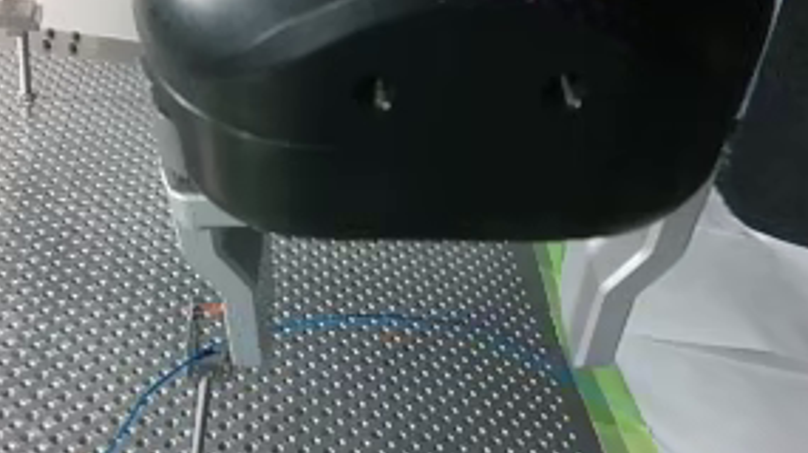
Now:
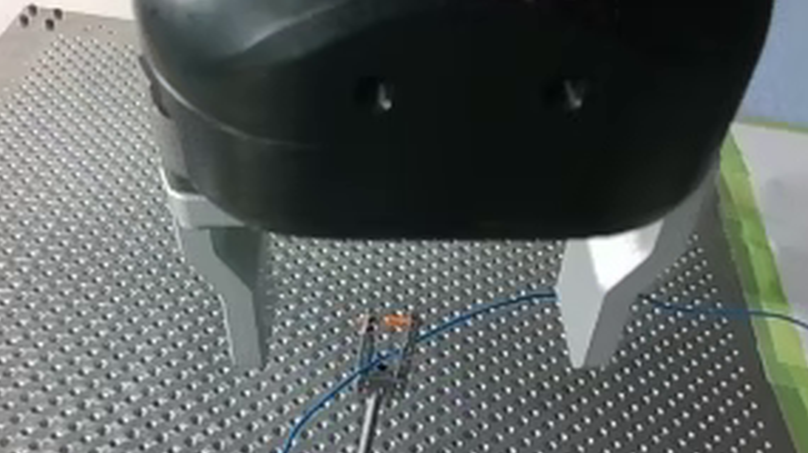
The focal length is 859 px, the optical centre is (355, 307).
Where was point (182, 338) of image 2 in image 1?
[13, 337]
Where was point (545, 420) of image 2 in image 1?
[369, 392]
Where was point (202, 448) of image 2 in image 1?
[39, 443]
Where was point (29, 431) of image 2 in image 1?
out of view
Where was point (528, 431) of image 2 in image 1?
[354, 403]
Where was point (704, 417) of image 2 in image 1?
[506, 379]
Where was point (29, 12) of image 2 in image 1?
out of view
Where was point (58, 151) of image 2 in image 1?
out of view
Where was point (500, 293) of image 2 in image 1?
[325, 277]
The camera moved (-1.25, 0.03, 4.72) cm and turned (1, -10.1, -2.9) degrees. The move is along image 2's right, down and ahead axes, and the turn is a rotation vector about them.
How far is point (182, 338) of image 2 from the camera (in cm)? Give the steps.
Match in image 1: (13, 337)
Lens distortion: small
With the camera's turn undone = (13, 337) rotated by (-1, 10.1, 2.9) degrees = (177, 337)
Disparity in x = 177 - 182 = -5 px, too small to triangulate
Depth by eye: about 67.4 cm
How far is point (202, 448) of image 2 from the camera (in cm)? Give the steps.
Match in image 1: (39, 443)
Lens distortion: small
With the camera's turn undone = (39, 443) rotated by (-1, 10.1, 2.9) degrees = (195, 440)
Disparity in y = 440 - 448 = -8 px, too small to triangulate
Depth by eye: about 59.9 cm
